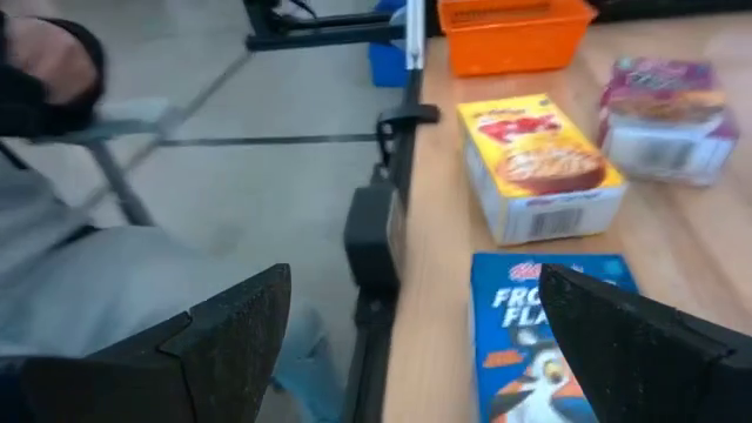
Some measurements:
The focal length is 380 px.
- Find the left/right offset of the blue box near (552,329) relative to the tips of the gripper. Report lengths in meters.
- Right 0.04 m
